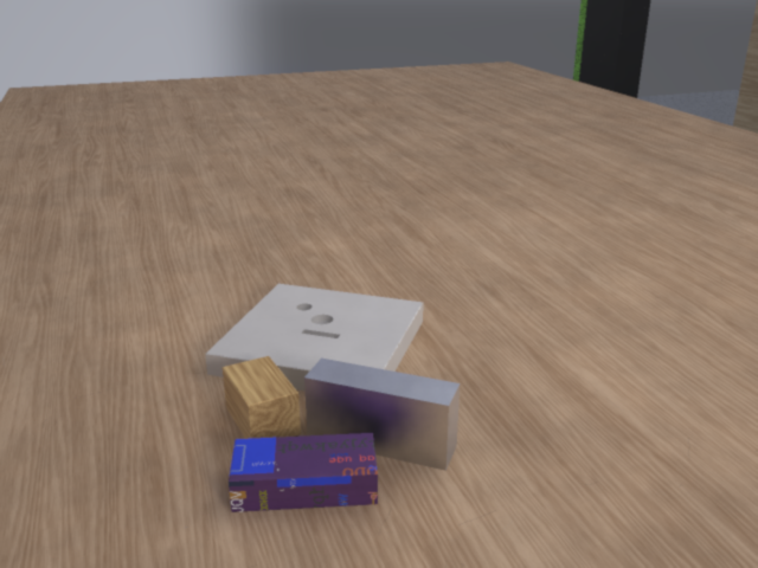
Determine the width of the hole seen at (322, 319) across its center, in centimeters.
1.5 cm
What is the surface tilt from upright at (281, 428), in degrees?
0°
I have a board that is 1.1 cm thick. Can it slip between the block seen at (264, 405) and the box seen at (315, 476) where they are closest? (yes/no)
yes
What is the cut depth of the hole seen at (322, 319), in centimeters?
0.5 cm
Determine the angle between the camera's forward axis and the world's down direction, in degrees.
66°
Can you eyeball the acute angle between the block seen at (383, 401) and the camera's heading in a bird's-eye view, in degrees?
70°
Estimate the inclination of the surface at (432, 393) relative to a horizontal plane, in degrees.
0°
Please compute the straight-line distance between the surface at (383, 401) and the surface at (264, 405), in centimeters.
6.3 cm
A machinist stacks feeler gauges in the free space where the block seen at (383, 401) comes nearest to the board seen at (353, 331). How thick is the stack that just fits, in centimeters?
2.3 cm
